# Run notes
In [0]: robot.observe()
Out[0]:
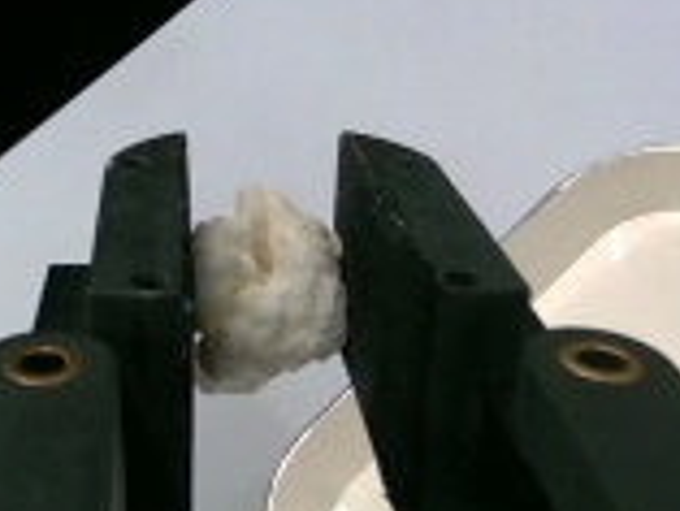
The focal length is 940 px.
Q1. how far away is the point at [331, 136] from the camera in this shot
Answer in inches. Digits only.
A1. 14.7

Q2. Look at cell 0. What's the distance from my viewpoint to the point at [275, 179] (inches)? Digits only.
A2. 14.6

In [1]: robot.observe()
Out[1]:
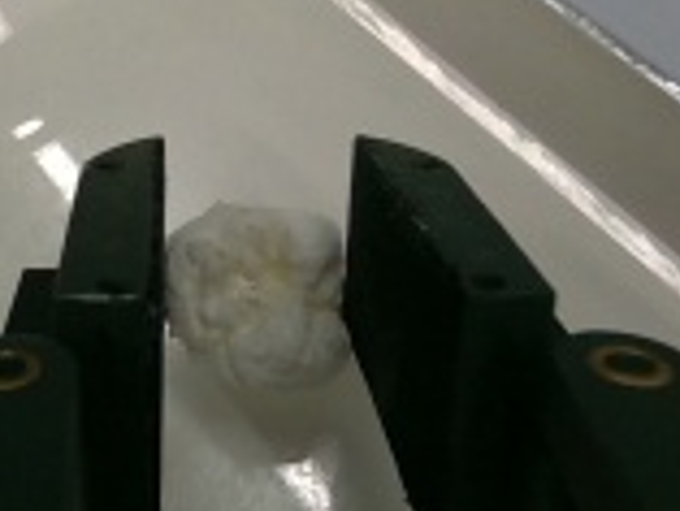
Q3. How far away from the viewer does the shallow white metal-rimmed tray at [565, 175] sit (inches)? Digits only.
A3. 5.5

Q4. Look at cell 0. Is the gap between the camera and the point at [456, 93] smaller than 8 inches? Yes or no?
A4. No

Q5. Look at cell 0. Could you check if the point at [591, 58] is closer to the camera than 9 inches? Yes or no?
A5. No

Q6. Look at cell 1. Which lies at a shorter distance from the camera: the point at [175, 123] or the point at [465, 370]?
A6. point at [465, 370]

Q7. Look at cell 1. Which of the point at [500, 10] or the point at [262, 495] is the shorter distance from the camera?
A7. point at [262, 495]

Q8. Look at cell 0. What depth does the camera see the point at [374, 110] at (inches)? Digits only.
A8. 14.6

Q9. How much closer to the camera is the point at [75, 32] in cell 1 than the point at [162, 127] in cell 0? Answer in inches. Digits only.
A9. 11.8

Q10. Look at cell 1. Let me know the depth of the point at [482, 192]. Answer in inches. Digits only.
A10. 5.4

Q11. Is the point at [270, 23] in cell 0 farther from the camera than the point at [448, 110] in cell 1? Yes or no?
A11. Yes

